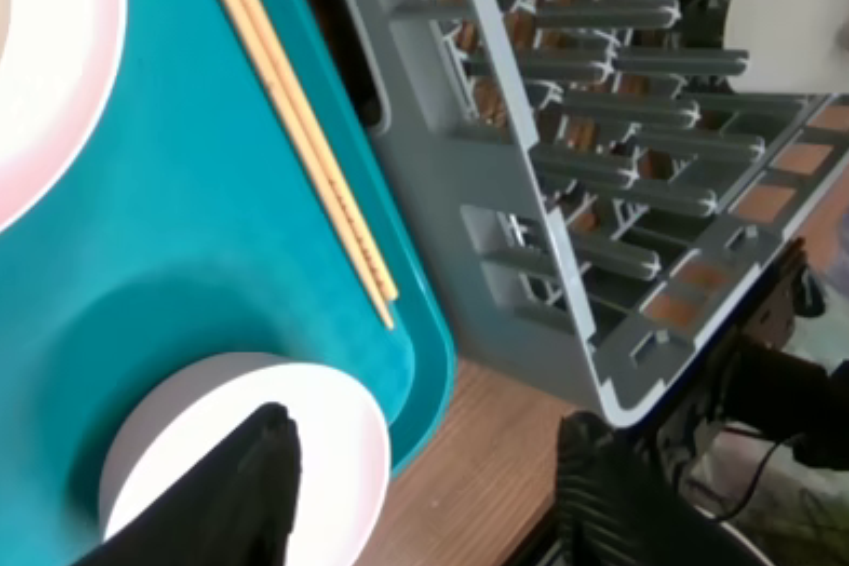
How far is the white bowl @ [208, 396] from where the fingertips are? Approximately 17.7 cm.
